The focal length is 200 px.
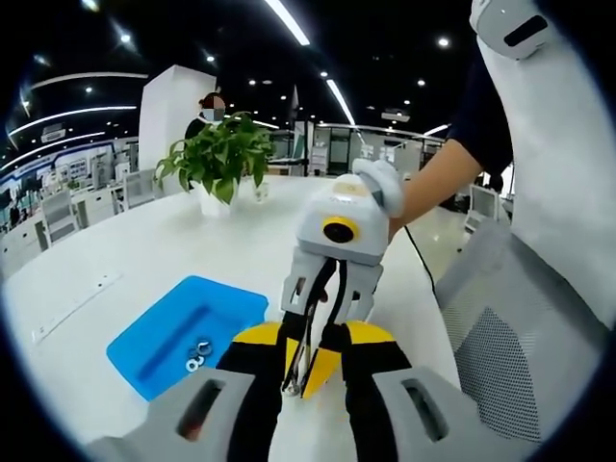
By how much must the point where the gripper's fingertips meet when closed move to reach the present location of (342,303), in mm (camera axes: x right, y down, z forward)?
(21, 1, 44)

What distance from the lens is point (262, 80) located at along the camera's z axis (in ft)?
10.771

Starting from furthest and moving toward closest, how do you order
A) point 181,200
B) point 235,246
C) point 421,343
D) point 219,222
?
point 181,200
point 219,222
point 235,246
point 421,343

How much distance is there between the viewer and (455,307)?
256mm

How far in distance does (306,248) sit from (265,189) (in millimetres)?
644

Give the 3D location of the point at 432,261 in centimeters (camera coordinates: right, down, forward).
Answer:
(141.3, 35.2, 206.0)

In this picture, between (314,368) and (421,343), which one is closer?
(314,368)

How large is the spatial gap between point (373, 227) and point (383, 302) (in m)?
0.192

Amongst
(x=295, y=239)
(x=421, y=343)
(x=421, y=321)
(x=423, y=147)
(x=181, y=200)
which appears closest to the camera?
(x=421, y=343)

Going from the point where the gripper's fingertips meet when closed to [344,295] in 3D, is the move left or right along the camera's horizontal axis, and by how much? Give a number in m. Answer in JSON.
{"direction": "right", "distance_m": 0.024}

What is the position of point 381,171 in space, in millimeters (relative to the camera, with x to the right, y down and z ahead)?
(55, -47, 150)

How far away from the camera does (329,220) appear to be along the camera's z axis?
14.3cm

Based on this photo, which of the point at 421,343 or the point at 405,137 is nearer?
the point at 421,343

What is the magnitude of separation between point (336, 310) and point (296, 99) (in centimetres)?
197.7

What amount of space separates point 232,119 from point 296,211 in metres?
0.394

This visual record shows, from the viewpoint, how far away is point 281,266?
37.7 centimetres

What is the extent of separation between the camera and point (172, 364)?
148mm

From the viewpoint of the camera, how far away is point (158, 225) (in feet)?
1.739

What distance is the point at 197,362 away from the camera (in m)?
0.159

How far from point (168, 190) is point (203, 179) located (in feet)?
8.102

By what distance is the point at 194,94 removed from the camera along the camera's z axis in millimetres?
2386

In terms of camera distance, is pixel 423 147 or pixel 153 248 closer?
pixel 153 248

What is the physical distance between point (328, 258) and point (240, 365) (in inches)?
5.21

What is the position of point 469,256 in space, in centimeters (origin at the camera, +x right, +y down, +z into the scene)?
(26.4, 4.2, 26.3)

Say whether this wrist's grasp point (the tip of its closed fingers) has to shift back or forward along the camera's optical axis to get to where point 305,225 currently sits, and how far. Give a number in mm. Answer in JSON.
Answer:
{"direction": "forward", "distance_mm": 42}

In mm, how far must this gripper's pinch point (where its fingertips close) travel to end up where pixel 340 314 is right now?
44

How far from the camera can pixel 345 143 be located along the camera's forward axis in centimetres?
513.4
